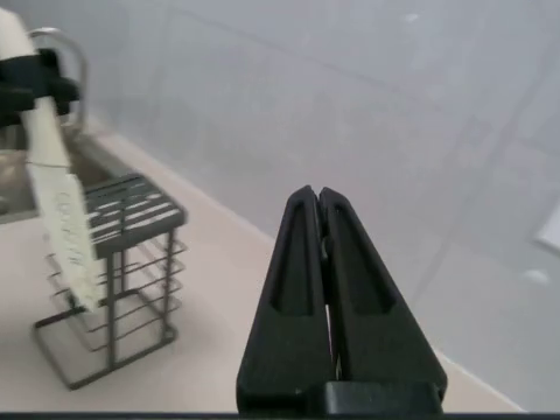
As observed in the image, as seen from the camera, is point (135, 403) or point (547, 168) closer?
point (135, 403)

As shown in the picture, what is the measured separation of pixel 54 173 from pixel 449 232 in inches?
23.60

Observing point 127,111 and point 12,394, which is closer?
point 12,394

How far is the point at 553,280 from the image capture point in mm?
579

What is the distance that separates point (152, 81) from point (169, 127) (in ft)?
0.43

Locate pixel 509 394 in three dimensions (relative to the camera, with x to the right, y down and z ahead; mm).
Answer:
(403, 325, 651)

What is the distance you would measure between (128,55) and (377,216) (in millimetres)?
801

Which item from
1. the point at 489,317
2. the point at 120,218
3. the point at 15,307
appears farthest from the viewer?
the point at 489,317

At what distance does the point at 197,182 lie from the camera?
38.97 inches

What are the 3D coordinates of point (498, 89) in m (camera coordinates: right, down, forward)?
(0.333, -0.184, 0.564)

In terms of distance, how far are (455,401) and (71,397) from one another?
0.55 m

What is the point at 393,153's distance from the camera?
2.229ft

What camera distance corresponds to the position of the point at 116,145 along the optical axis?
107.1 centimetres

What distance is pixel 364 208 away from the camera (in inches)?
28.87

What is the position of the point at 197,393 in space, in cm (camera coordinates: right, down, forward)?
(-10.5, 23.6, 49.1)

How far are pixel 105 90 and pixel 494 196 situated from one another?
1.07 meters

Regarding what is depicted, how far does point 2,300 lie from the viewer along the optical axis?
1.770 ft

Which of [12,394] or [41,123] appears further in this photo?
[12,394]

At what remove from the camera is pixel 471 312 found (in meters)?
0.66

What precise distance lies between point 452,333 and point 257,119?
0.58 metres

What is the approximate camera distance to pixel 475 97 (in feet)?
1.92

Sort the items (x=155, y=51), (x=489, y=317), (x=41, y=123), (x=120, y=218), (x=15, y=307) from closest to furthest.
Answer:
(x=41, y=123) < (x=120, y=218) < (x=15, y=307) < (x=489, y=317) < (x=155, y=51)

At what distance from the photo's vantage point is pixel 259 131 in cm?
84.1
